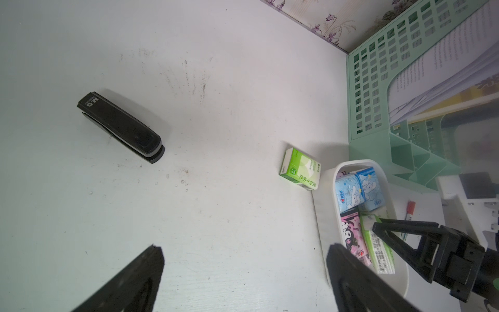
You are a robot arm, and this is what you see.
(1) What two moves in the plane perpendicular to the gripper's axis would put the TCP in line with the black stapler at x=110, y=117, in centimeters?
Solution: It's 16.6cm left and 2.8cm up in the gripper's frame.
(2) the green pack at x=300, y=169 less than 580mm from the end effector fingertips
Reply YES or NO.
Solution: YES
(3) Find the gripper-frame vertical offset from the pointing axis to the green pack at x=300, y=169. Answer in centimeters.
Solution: In the gripper's own frame, the vertical correction needed to align with the green pack at x=300, y=169 is 8.4cm down.
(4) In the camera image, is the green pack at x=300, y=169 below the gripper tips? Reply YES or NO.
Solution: NO.
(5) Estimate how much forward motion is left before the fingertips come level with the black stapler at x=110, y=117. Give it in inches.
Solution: About 5.8in along the axis.
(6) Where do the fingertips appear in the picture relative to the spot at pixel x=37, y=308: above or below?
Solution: The fingertips appear above the spot at pixel x=37, y=308 in the picture.
